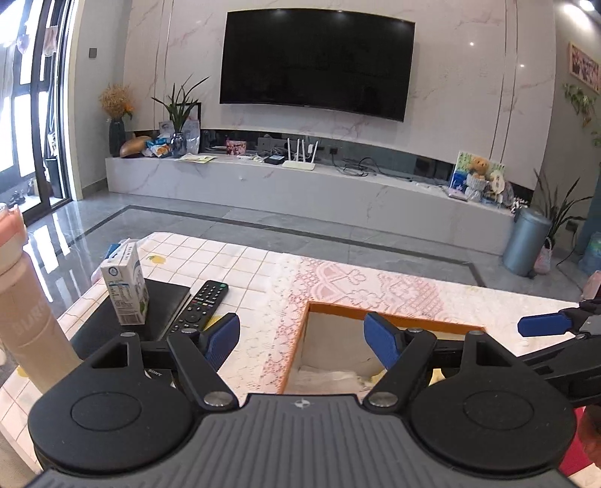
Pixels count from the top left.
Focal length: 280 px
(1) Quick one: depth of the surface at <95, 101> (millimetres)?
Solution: 1609
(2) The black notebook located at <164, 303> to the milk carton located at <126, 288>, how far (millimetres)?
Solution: 95
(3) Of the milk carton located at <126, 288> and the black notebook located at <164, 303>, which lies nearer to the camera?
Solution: milk carton
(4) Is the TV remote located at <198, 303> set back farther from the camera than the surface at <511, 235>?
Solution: no
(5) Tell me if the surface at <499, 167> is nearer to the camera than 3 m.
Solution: yes
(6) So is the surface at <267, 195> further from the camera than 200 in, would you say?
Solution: no
